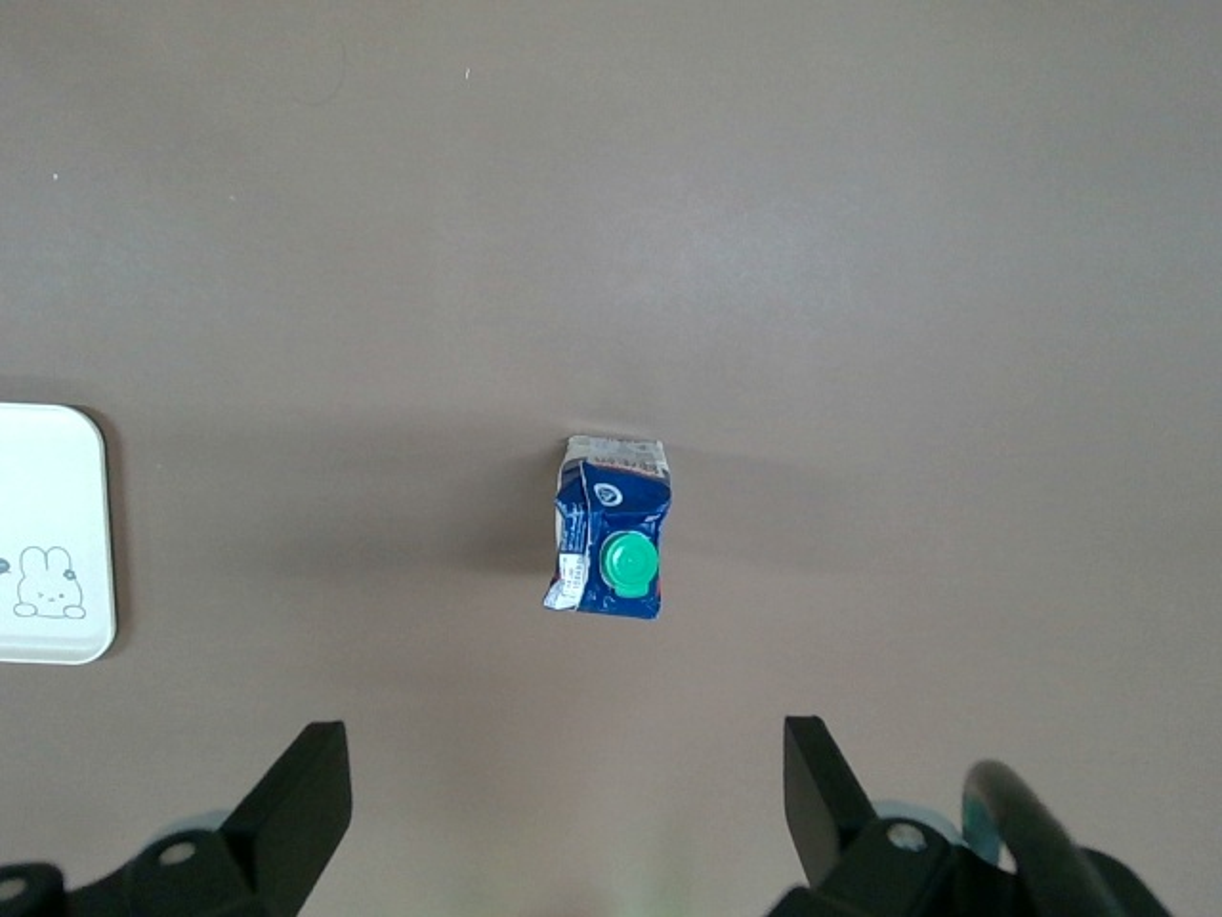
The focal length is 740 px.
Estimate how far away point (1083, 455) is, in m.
0.603
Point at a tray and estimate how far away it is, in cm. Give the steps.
Pixel: (46, 533)
Opposite edges: (58, 405), (58, 663)
Size in the image = 663 - 405 = 258 px
Actual size: about 22.2 cm
Distance = focal length * actual size / size in the image = 740 * 22.2 / 258 = 63.7 cm
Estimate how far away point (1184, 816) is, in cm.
66.0
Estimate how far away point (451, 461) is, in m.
0.604
